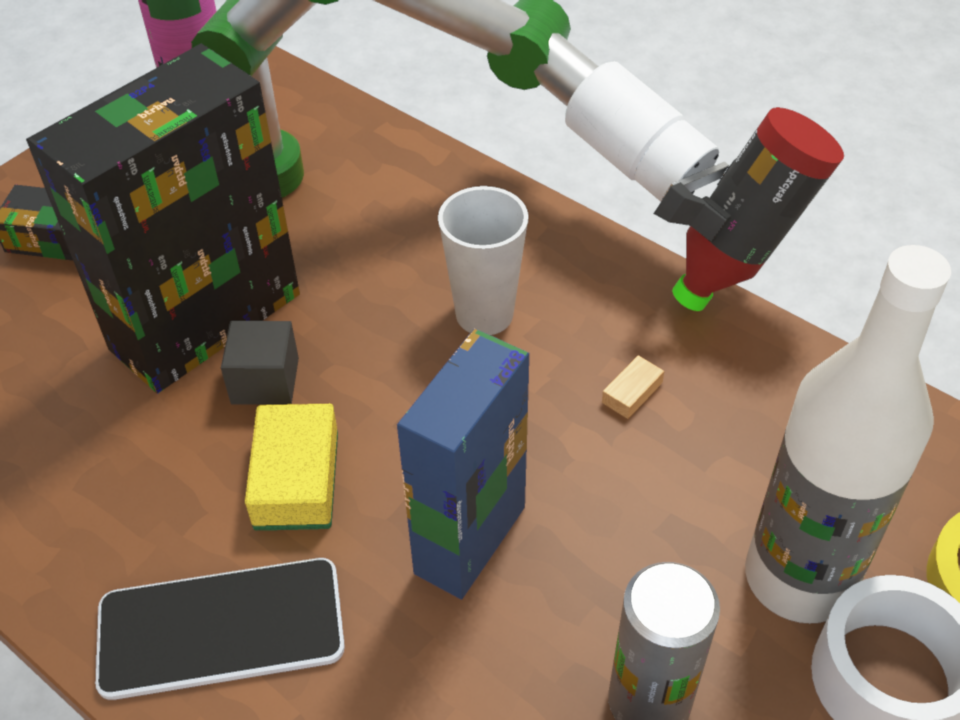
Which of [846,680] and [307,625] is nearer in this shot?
[846,680]

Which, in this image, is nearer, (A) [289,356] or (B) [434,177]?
(A) [289,356]

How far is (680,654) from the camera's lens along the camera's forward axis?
25.47 inches

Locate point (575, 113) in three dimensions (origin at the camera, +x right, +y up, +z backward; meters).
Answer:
(0.076, 0.196, -0.941)

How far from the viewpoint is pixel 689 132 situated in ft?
3.007

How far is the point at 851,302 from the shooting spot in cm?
217.9

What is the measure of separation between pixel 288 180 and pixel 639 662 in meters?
0.571

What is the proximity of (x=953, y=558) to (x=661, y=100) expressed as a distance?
0.404 m

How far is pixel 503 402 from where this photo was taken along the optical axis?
0.714 metres

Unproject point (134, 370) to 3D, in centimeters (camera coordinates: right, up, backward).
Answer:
(-27.2, -0.8, -93.1)

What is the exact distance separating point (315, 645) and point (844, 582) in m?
0.344

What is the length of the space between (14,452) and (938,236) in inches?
74.45

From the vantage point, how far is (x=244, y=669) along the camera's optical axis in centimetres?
76.6

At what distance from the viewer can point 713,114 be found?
253.4 centimetres

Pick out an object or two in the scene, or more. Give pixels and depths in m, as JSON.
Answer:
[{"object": "phone", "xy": [218, 628], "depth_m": 0.785}, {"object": "block", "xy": [632, 387], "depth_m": 0.903}]

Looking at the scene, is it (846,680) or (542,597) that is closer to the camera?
(846,680)

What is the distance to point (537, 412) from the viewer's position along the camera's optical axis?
35.73 inches

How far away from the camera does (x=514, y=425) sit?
0.751m
